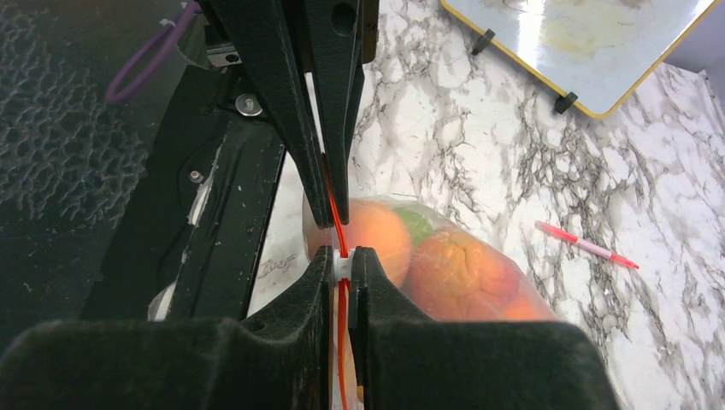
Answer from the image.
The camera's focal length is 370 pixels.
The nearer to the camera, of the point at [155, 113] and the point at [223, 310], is the point at [223, 310].
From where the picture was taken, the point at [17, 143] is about 0.333 meters away.
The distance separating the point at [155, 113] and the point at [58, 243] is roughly 0.150 meters.
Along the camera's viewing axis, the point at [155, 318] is 0.305 meters out.
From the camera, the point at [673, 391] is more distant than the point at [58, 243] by 0.096 meters.
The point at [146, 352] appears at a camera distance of 0.032 meters.
